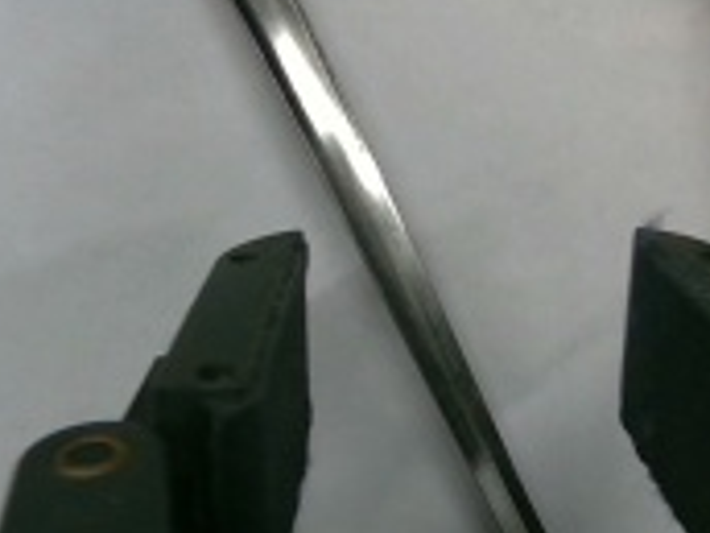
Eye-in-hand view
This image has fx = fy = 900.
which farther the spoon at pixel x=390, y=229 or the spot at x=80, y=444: the spoon at pixel x=390, y=229
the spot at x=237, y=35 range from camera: 12.7 cm
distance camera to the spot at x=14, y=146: 12.4 cm
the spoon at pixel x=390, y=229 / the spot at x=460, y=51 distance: 2.8 cm
